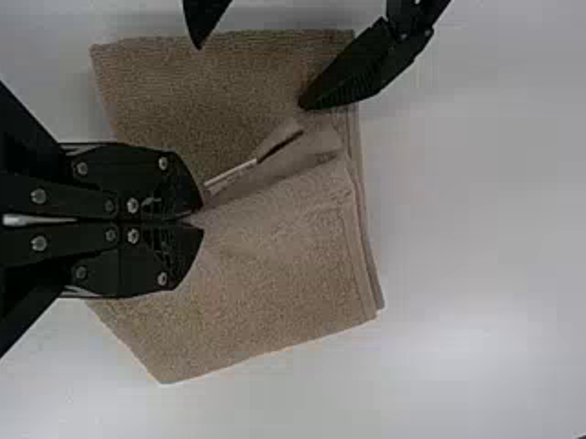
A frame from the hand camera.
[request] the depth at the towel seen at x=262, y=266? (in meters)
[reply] The camera is 0.26 meters from the towel seen at x=262, y=266.
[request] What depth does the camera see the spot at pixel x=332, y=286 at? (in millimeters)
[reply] About 279 millimeters from the camera.
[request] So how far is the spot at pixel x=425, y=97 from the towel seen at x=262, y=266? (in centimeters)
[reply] ~19 centimeters
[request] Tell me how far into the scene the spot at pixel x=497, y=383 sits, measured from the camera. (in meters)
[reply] Roughly 0.39 meters from the viewpoint.
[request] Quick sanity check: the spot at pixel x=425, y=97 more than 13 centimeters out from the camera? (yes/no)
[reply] yes
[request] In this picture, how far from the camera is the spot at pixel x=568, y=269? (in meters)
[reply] It's about 0.37 meters away.
